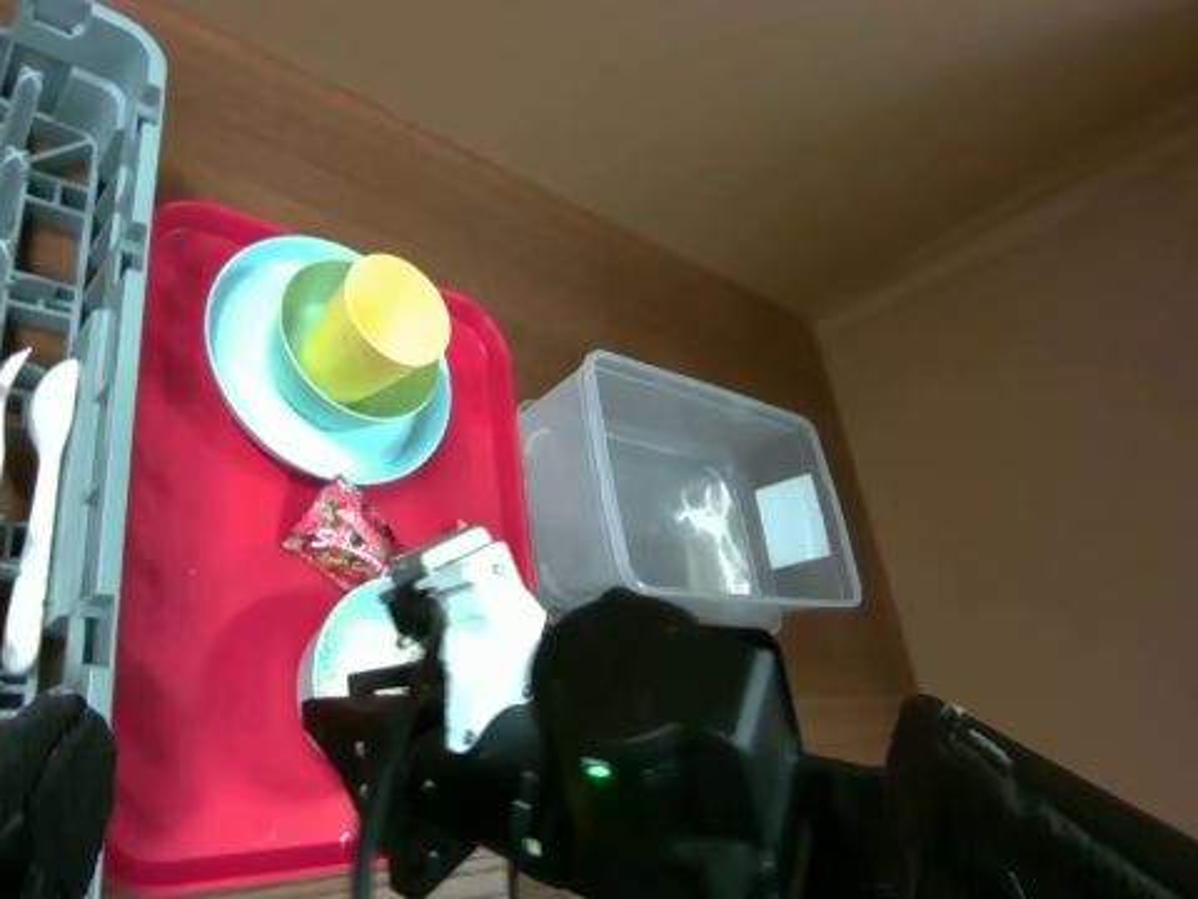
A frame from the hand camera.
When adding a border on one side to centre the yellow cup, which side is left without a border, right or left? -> right
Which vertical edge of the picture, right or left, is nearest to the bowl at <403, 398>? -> left
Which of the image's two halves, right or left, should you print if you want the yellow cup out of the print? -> right
